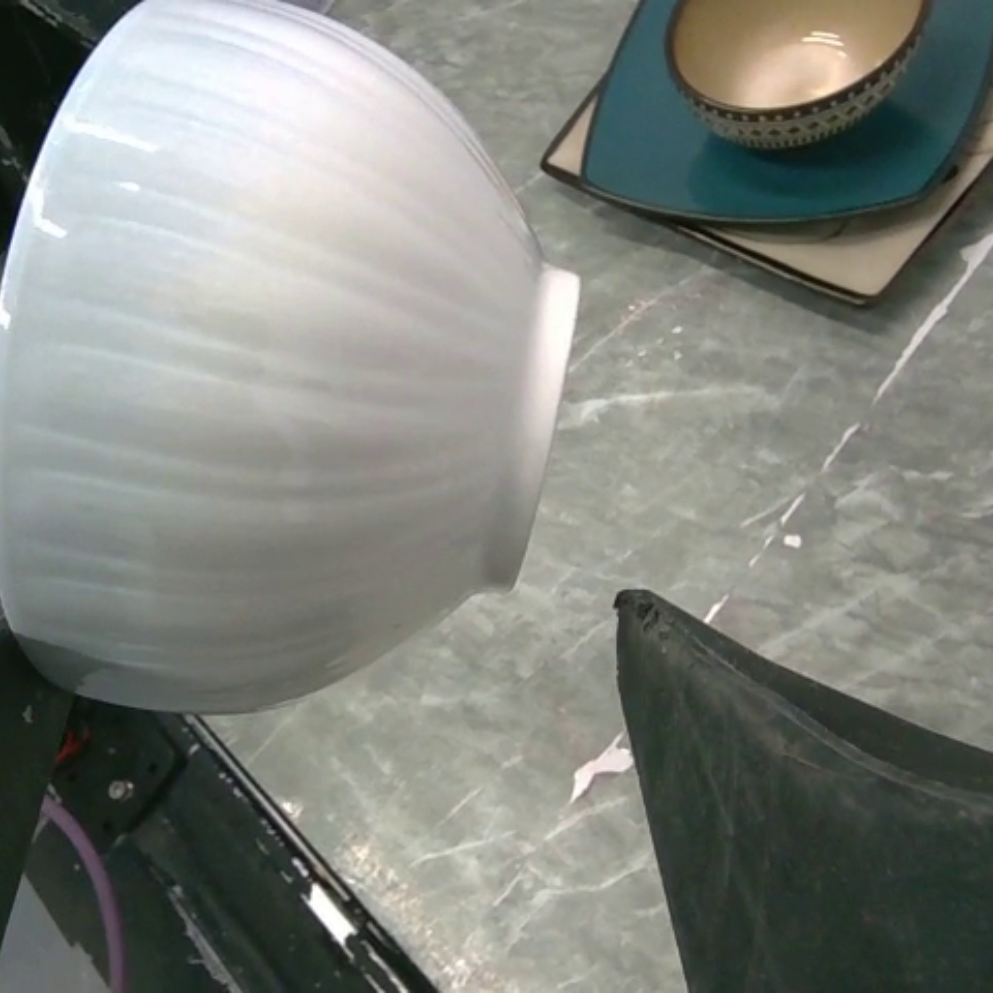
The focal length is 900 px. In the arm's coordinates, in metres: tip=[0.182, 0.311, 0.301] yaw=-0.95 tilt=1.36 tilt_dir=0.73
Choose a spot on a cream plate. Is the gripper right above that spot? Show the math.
Cream plate: at (892, 257)
Going straight down, the gripper lands at: (343, 605)
Gap right in the picture ≈ 0.134 m
Gap up in the picture ≈ 0.230 m
Picture right, in the arm's axes = (cos(yaw), sin(yaw)) = (cos(-0.95), sin(-0.95)) = (0.582, -0.813)
Picture up, in the arm's axes = (-sin(yaw), cos(yaw)) = (0.813, 0.582)
Move = gap right × picture right + gap up × picture up = 0.134 × (0.582, -0.813) + 0.230 × (0.813, 0.582) = (0.265, 0.025) m
Target = tip + move = (0.182, 0.311) + (0.265, 0.025) = (0.447, 0.336) m
Distance to move = √(0.265² + 0.025²) = 0.266 m
Lined up (within 0.02 m)? 0.266 ≥ 0.02, so no
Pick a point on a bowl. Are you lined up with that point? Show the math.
Bowl: at (272, 352)
Going straight down, the gripper lands at: (343, 605)
Gap right in the picture ≈ 0.021 m (as if seen from straight overhead; perspective puts the point's pixel left of the landing spot)
Gap up in the picture ≈ 0.010 m
Picture right, in the arm's axes = (cos(yaw), sin(yaw)) = (cos(-0.95), sin(-0.95)) = (0.582, -0.813)
Picture up, in the arm's axes = (-sin(yaw), cos(yaw)) = (0.813, 0.582)
Move = gap right × picture right + gap up × picture up = 0.021 × (0.582, -0.813) + 0.010 × (0.813, 0.582) = (0.020, -0.011) m
Target = tip + move = (0.182, 0.311) + (0.020, -0.011) = (0.202, 0.300) m
Distance to move = √(0.020² + (-0.011)²) = 0.023 m
Lined up (within 0.02 m)? 0.023 ≥ 0.02, so no
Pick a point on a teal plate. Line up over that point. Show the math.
Teal plate: at (934, 145)
Going straight down, the gripper lands at: (343, 605)
Gap right in the picture ≈ 0.162 m
Gap up in the picture ≈ 0.276 m
Picture right, in the arm's axes = (cos(yaw), sin(yaw)) = (cos(-0.95), sin(-0.95)) = (0.582, -0.813)
Picture up, in the arm's axes = (-sin(yaw), cos(yaw)) = (0.813, 0.582)
Move = gap right × picture right + gap up × picture up = 0.162 × (0.582, -0.813) + 0.276 × (0.813, 0.582) = (0.319, 0.029) m
Target = tip + move = (0.182, 0.311) + (0.319, 0.029) = (0.501, 0.340) m
Distance to move = √(0.319² + 0.029²) = 0.320 m
Lined up before the move (within 0.02 m)? 0.320 ≥ 0.02, so no
